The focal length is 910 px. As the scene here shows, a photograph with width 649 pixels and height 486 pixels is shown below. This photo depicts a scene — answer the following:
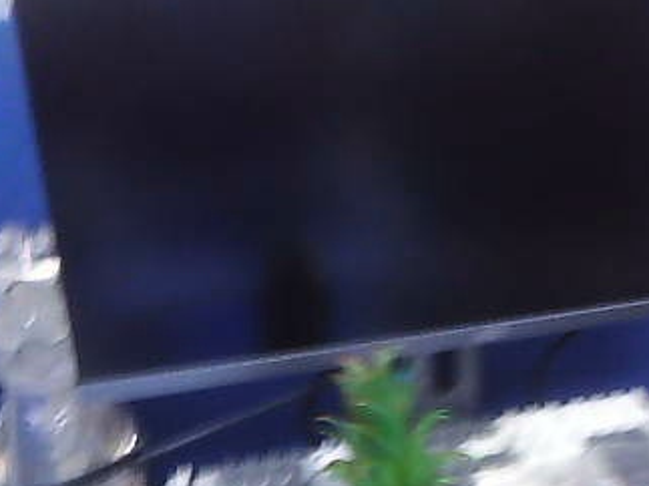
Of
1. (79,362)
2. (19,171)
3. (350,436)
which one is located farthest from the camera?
(19,171)

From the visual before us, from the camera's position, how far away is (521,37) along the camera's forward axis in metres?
0.64

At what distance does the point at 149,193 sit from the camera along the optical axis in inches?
23.57

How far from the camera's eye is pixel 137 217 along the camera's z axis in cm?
60.1

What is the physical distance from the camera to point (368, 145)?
628 millimetres

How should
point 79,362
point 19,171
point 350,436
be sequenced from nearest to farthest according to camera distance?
point 350,436, point 79,362, point 19,171

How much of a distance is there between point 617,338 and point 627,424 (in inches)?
3.83

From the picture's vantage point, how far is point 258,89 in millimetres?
599

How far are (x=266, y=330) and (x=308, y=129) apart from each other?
144 mm

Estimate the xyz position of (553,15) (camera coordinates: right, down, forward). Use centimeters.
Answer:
(15.7, -15.5, 63.9)

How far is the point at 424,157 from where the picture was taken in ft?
2.10

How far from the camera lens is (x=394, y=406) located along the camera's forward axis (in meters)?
0.53

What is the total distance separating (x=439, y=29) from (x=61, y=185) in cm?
26.8

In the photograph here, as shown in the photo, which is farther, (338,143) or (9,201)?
(9,201)

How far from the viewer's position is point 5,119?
72.6cm

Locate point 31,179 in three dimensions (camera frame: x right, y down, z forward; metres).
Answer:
(-0.234, -0.050, 0.735)

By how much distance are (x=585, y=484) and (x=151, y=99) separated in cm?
43.1

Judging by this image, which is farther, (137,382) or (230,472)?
(230,472)

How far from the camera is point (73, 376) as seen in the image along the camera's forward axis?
62.0 cm

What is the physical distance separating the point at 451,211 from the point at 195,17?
0.22 m

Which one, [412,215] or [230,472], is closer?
[412,215]

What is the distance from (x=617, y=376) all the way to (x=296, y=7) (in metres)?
0.49

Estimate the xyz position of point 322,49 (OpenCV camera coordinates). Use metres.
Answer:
(-0.001, -0.126, 0.604)
